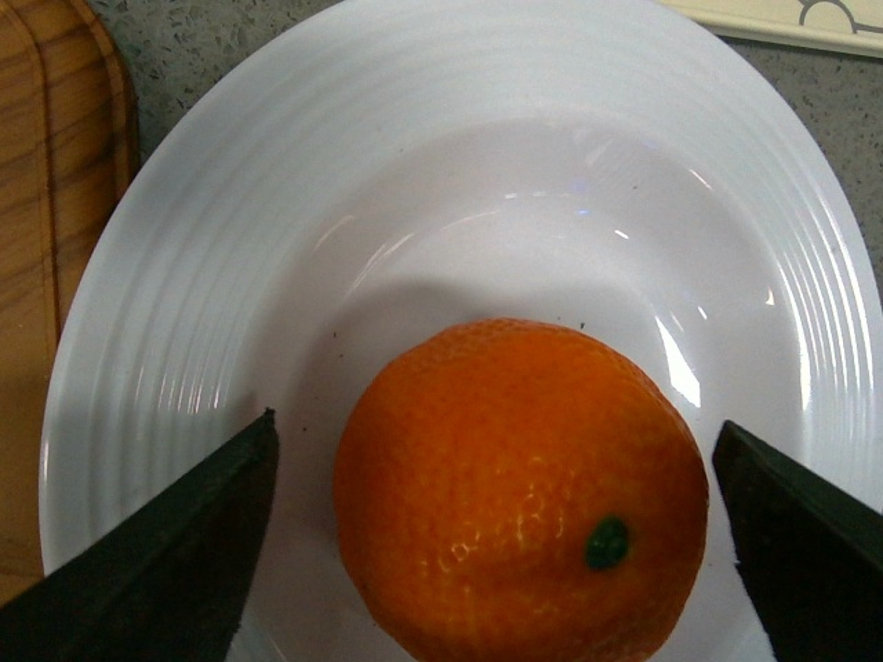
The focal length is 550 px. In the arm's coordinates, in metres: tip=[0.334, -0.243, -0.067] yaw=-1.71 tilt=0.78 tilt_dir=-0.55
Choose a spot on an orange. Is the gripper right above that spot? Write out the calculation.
Orange: pixel (518, 490)
Going straight down, the gripper lands at: (496, 439)
Offset right in the picture ≈ -0.005 m (as if seen from straight overhead; perspective puts the point's pixel right of the landing spot)
Offset up in the picture ≈ -0.007 m
Picture right, in the arm's axes = (cos(yaw), sin(yaw)) = (cos(-1.71), sin(-1.71)) = (-0.139, -0.990)
Picture up, in the arm's axes = (-sin(yaw), cos(yaw)) = (0.990, -0.139)
Move = offset right × picture right + offset up × picture up = -0.005 × (-0.139, -0.990) + (-0.007) × (0.990, -0.139) = (-0.006, 0.006) m
New position = tip + move = (0.334, -0.243) + (-0.006, 0.006) = (0.328, -0.237) m
Distance to move = √((-0.006)² + 0.006²) = 0.008 m
Lined up (within 0.02 m)? 0.008 < 0.02, so yes
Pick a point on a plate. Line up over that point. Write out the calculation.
Plate: pixel (178, 275)
Going straight down, the gripper lands at: (496, 439)
Offset right in the picture ≈ -0.056 m
Offset up in the picture ≈ 0.028 m
Picture right, in the arm's axes = (cos(yaw), sin(yaw)) = (cos(-1.71), sin(-1.71)) = (-0.139, -0.990)
Picture up, in the arm's axes = (-sin(yaw), cos(yaw)) = (0.990, -0.139)
Move = offset right × picture right + offset up × picture up = -0.056 × (-0.139, -0.990) + 0.028 × (0.990, -0.139) = (0.036, 0.052) m
New position = tip + move = (0.334, -0.243) + (0.036, 0.052) = (0.370, -0.191) m
Distance to move = √(0.036² + 0.052²) = 0.063 m
Already lined up (within 0.02 m)? 0.063 ≥ 0.02, so no
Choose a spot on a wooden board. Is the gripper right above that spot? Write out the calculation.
Wooden board: pixel (43, 275)
Going straight down, the gripper lands at: (496, 439)
Offset right in the picture ≈ -0.083 m
Offset up in the picture ≈ 0.030 m
Picture right, in the arm's axes = (cos(yaw), sin(yaw)) = (cos(-1.71), sin(-1.71)) = (-0.139, -0.990)
Picture up, in the arm's axes = (-sin(yaw), cos(yaw)) = (0.990, -0.139)
Move = offset right × picture right + offset up × picture up = -0.083 × (-0.139, -0.990) + 0.030 × (0.990, -0.139) = (0.041, 0.078) m
New position = tip + move = (0.334, -0.243) + (0.041, 0.078) = (0.375, -0.165) m
Distance to move = √(0.041² + 0.078²) = 0.088 m
Lined up (within 0.02 m)? 0.088 ≥ 0.02, so no
